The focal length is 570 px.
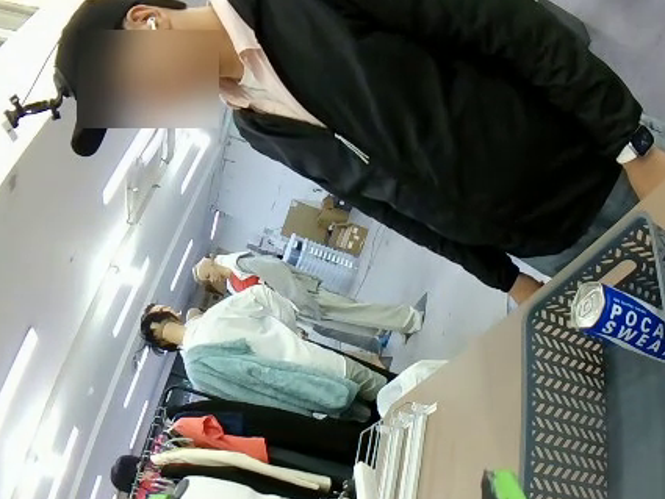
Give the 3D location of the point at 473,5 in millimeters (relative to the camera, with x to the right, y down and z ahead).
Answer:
(177, -314, 671)

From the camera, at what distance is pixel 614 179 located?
2.642ft

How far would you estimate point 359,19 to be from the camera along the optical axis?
0.706m

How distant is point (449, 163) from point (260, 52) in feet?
0.994

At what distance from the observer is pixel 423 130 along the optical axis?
764mm

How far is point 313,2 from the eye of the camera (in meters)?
0.694

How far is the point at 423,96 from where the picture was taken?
74.1 cm

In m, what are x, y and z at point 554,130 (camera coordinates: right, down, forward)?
(0.314, -0.174, 0.763)

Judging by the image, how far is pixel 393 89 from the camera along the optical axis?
733mm

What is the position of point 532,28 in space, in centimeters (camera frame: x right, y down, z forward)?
(25.6, -29.0, 67.4)

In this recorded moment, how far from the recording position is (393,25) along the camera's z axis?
0.706 m

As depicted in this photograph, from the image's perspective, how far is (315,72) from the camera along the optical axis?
0.747 meters

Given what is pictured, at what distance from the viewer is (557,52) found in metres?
0.679
